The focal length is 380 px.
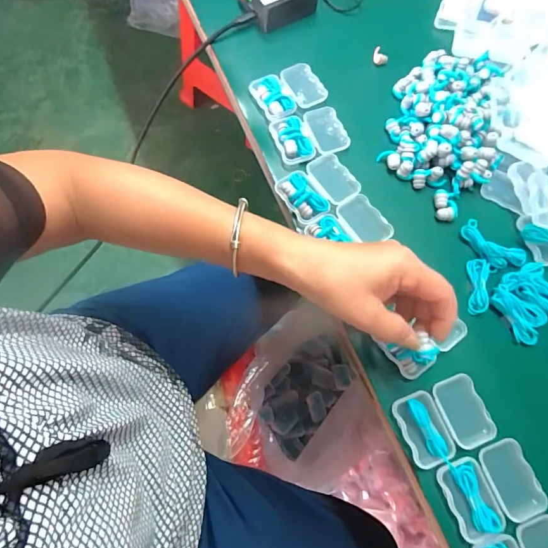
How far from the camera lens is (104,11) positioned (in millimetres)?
1492

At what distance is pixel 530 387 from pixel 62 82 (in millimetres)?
1607

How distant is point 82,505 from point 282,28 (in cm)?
52.5

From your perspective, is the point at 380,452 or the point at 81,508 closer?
the point at 81,508

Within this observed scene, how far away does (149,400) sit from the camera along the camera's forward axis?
379mm

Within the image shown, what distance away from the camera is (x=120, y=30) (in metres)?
1.45

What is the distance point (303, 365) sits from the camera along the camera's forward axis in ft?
2.74

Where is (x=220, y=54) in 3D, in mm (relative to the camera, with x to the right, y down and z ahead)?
(-65, -266, 457)

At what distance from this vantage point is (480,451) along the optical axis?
0.33 metres

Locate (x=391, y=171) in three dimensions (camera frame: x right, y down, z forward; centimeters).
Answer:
(12.6, -11.0, 41.1)

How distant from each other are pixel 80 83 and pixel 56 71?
107 millimetres

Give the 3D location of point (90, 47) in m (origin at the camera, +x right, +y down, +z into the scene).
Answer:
(-0.699, -0.860, 1.426)

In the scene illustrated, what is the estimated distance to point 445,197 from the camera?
392 mm

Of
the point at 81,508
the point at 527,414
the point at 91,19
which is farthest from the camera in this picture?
the point at 91,19

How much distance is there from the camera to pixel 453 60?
435mm

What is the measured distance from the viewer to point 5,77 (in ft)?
4.36

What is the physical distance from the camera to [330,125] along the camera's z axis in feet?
1.37

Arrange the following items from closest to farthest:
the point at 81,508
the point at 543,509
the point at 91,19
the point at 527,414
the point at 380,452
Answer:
the point at 81,508 → the point at 543,509 → the point at 527,414 → the point at 380,452 → the point at 91,19

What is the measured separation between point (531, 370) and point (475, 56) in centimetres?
35.0

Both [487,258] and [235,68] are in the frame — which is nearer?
[487,258]

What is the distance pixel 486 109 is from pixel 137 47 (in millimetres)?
1401

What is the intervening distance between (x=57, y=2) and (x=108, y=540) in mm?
1923

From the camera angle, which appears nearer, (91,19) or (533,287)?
(533,287)
